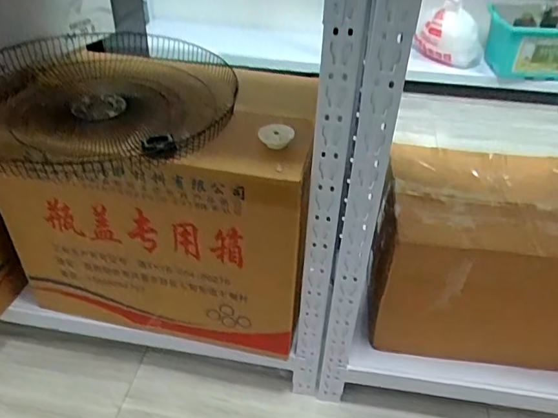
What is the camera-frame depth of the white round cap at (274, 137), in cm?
83.0
